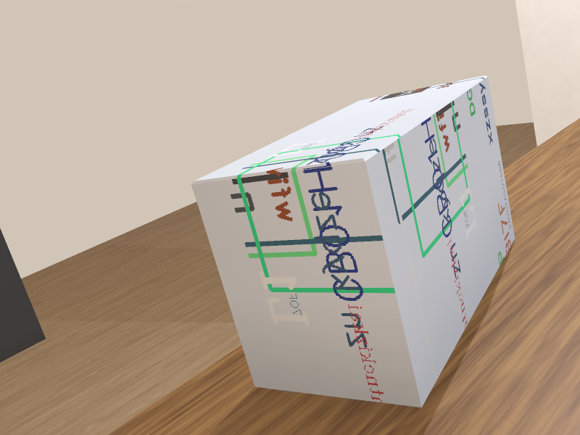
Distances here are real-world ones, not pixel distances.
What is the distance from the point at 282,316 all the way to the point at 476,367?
63 millimetres

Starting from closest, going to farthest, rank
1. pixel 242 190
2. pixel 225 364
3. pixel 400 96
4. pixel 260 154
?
pixel 242 190 → pixel 260 154 → pixel 225 364 → pixel 400 96

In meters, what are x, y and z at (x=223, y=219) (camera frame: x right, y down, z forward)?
(-0.021, 0.001, 0.187)

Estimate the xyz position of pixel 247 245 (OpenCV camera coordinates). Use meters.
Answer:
(-0.013, 0.009, 0.185)

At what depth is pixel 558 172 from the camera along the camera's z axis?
0.351 meters

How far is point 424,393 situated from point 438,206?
6.0 centimetres

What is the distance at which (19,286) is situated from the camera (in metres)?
2.909

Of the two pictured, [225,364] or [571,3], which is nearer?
[225,364]

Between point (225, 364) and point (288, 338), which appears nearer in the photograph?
point (288, 338)

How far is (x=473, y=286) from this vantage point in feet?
0.720

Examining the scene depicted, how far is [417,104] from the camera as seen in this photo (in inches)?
8.74

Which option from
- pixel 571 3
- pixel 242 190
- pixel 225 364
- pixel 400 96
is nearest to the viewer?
pixel 242 190

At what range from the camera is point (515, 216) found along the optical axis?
11.89 inches

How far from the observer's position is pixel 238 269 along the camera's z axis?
0.191 meters

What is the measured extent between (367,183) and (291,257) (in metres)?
0.036

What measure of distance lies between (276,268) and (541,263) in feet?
0.406

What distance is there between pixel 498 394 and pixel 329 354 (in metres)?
0.051

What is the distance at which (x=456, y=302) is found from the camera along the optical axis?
203mm

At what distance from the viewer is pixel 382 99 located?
26.6cm

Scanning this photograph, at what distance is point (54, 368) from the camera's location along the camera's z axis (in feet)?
8.596

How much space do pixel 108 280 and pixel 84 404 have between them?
60.22 inches

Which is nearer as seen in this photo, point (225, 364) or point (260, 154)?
point (260, 154)

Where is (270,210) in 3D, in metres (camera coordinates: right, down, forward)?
(-0.006, -0.002, 0.176)
